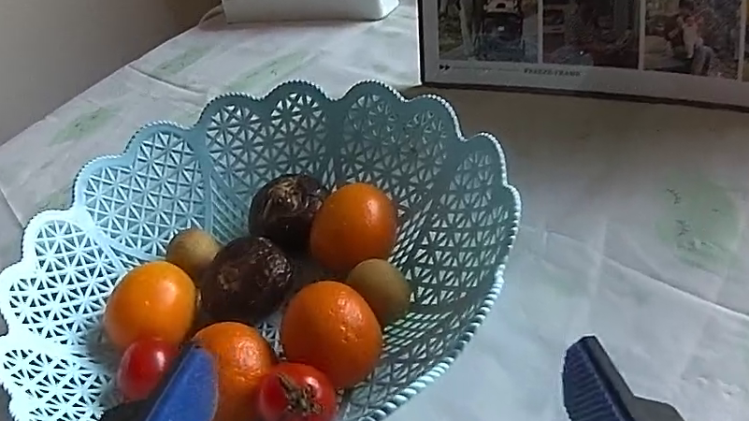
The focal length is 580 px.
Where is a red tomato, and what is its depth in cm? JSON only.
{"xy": [298, 399], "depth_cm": 16.5}
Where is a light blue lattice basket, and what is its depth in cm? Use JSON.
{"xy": [173, 176], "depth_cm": 28.7}
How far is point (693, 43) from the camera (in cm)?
30.8
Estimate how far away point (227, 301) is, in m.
0.228
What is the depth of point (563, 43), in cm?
34.2
